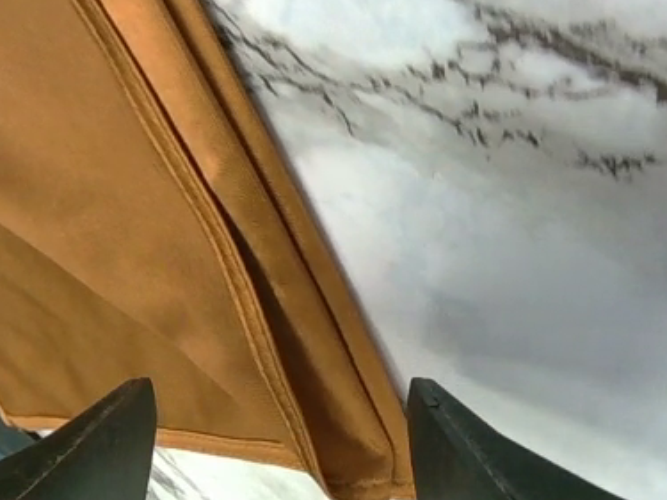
which is nearer, the spot at pixel <361, 0> or the spot at pixel <89, 89>
Use a full sentence. Answer: When the spot at pixel <361, 0> and the spot at pixel <89, 89> are compared by distance to the camera, the closer is the spot at pixel <361, 0>.
which is nearer, the spot at pixel <56, 278> or the spot at pixel <120, 207>
Use a full sentence. Answer: When the spot at pixel <56, 278> and the spot at pixel <120, 207> are compared by distance to the camera, the closer is the spot at pixel <120, 207>.
which is nearer, the spot at pixel <356, 322> or the spot at pixel <136, 322>
Use a full sentence. Answer: When the spot at pixel <356, 322> and the spot at pixel <136, 322> are compared by distance to the camera, the closer is the spot at pixel <356, 322>.
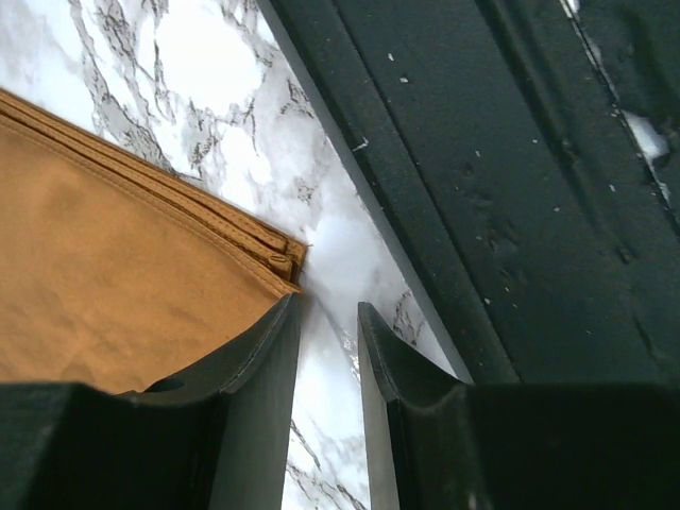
which is nearer, the spot at pixel <422, 60> or the spot at pixel <128, 175>
Use a full sentence. Answer: When the spot at pixel <422, 60> and the spot at pixel <128, 175> are compared by distance to the camera, the closer is the spot at pixel <422, 60>.
which is nearer, the spot at pixel <663, 67> or the spot at pixel <223, 397>
Use a full sentence. Answer: When the spot at pixel <663, 67> and the spot at pixel <223, 397> are compared by distance to the camera, the closer is the spot at pixel <223, 397>.
